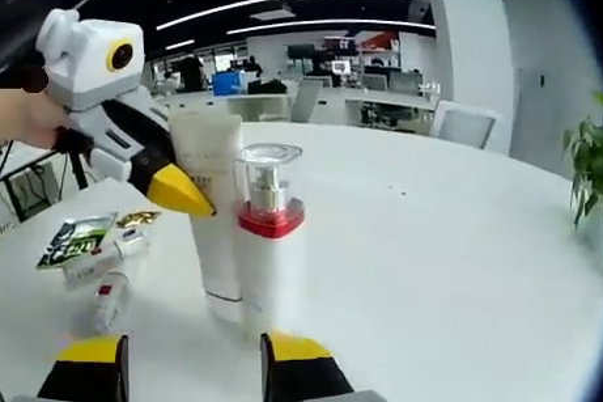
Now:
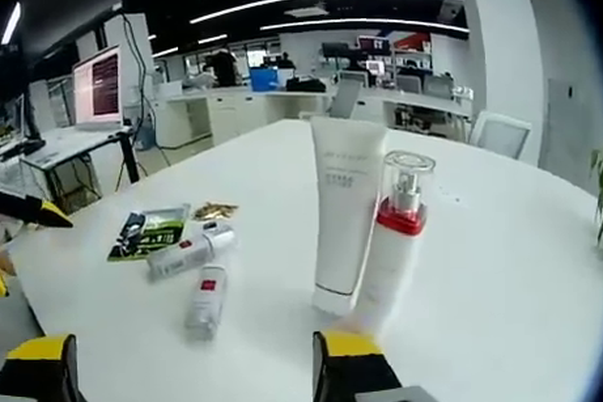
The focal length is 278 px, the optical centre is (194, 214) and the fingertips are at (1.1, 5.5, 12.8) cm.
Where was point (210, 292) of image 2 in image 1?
[106, 297]
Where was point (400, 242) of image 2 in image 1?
[264, 245]
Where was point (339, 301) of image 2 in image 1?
[232, 309]
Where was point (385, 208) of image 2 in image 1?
[245, 208]
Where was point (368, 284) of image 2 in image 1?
[247, 290]
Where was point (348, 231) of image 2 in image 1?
[219, 234]
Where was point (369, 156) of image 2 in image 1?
[225, 153]
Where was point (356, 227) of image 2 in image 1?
[225, 229]
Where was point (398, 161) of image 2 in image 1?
[251, 156]
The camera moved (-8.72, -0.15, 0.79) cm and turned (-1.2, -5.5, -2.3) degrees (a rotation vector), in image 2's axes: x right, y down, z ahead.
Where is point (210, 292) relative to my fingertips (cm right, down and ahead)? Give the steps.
Match in image 1: (106, 297)
Lens distortion: too large to triangulate
Estimated depth ≈ 27.3 cm
Right of the camera ≈ 1.6 cm
Down from the camera ≈ 7.9 cm
Offset = (right, down, depth) − fingertips = (1.6, 7.9, 27.3) − (1.1, 5.5, 12.8) = (0.5, 2.4, 14.5) cm
Is that point where the fingertips would close? no
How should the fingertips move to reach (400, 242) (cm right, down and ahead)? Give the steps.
Match in image 1: (264, 245)
Lens distortion: too large to triangulate
Estimated depth ≈ 15.6 cm
Right of the camera ≈ 14.6 cm
Down from the camera ≈ 2.0 cm
Offset = (right, down, depth) − fingertips = (14.6, 2.0, 15.6) − (1.1, 5.5, 12.8) = (13.5, -3.5, 2.8) cm
Is that point where the fingertips would close? no
